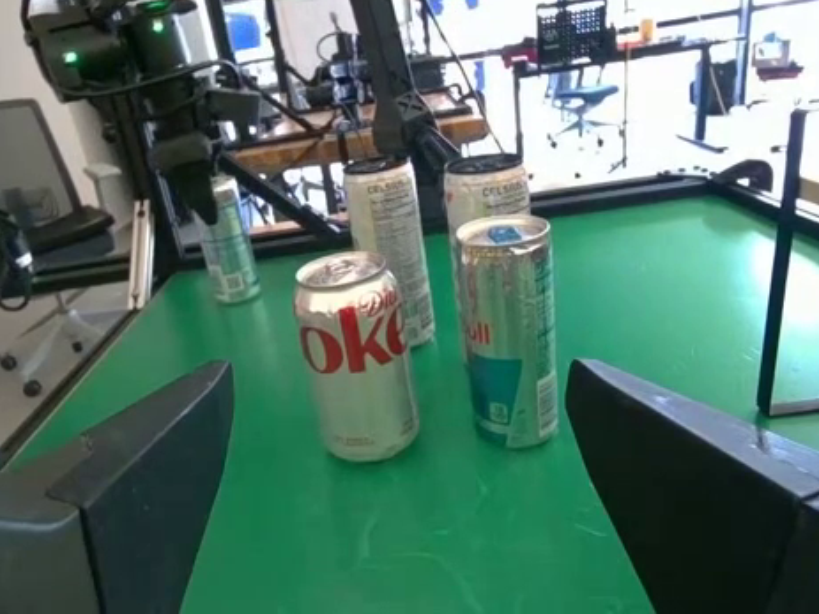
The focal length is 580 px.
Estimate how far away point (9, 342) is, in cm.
279.4
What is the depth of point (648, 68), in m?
3.397
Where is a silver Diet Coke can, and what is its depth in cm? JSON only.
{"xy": [349, 303], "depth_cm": 32.8}
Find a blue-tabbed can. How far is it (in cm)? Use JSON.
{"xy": [501, 241], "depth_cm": 31.8}
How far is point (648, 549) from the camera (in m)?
0.084
